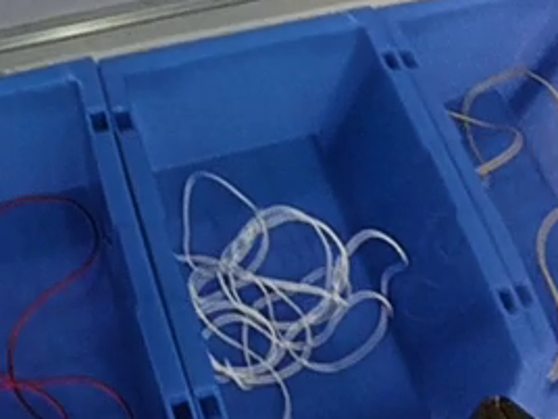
Input: Between pixel (105, 23) and pixel (413, 263), what's the distance, in m? Answer in a sentence.
Output: The distance is about 0.294 meters.
Input: Between pixel (392, 159) and pixel (302, 372), what's the distance, in m? Answer in a sentence.
Output: The distance is about 0.131 meters.
Input: Between pixel (80, 84) and pixel (506, 370), what's the distance, in m? Answer in a sentence.
Output: The distance is about 0.249 meters.
